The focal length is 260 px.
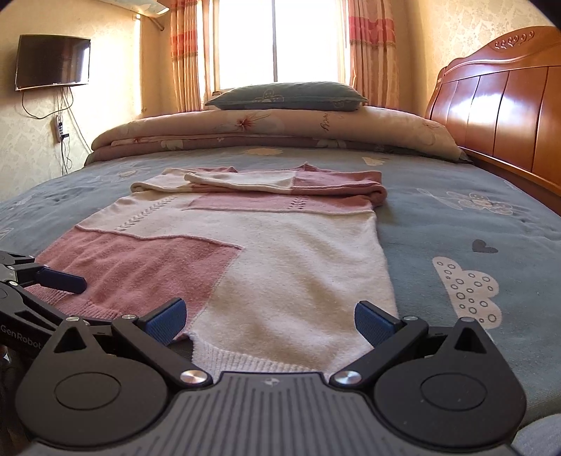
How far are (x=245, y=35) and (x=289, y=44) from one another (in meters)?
0.49

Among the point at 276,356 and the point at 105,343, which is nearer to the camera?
the point at 105,343

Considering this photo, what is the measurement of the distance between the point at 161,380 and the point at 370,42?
271.7 centimetres

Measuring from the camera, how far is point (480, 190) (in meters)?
0.48

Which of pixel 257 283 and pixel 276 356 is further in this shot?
pixel 257 283

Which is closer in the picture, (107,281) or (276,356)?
(276,356)

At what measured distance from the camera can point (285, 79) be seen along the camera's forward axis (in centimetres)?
229.6

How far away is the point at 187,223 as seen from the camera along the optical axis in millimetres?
326

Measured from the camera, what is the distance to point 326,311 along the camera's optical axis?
7.03 inches

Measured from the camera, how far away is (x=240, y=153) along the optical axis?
33.49 inches

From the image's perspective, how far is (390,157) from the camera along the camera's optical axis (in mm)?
810

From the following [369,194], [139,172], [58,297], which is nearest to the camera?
[58,297]

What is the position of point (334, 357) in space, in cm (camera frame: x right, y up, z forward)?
(3.8, -7.0, 14.2)

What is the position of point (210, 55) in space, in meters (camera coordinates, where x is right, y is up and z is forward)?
(-0.656, 1.982, 2.231)

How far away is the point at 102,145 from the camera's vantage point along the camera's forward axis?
1225 mm

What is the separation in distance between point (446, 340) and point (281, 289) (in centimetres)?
14.7

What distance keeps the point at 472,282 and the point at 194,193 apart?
17.35 inches

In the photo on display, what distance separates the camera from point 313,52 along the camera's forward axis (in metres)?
2.10

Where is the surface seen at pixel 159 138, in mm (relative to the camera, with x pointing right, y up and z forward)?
(-546, 499, 1123)

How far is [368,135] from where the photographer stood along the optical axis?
0.90m

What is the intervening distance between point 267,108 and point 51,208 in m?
0.90

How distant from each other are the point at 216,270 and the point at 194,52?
2.83 metres

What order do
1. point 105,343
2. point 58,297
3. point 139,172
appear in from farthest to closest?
1. point 139,172
2. point 58,297
3. point 105,343
